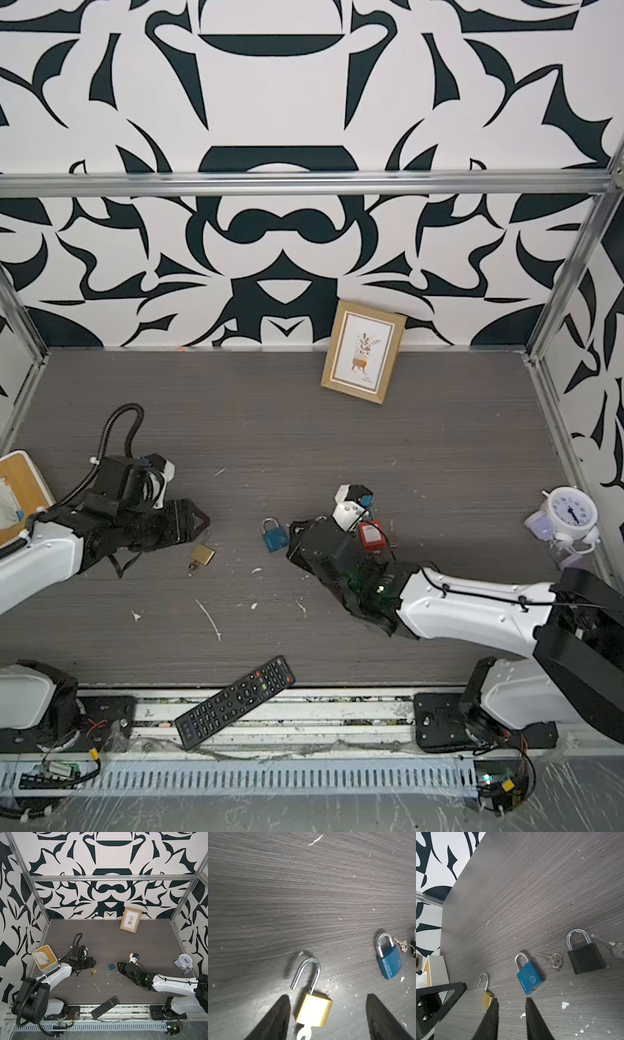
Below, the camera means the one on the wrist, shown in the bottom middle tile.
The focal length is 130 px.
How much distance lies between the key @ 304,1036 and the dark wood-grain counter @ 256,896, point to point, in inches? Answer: The distance is about 5.6 in.
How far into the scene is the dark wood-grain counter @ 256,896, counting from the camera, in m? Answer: The dark wood-grain counter @ 256,896 sits about 0.122 m away.
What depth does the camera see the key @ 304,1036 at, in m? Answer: It's 0.149 m away.
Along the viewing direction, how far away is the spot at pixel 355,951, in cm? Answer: I'd estimate 17.2 cm.
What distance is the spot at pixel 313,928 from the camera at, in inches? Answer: Depth: 5.7 in.
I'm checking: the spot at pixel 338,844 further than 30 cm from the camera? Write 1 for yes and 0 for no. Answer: 0
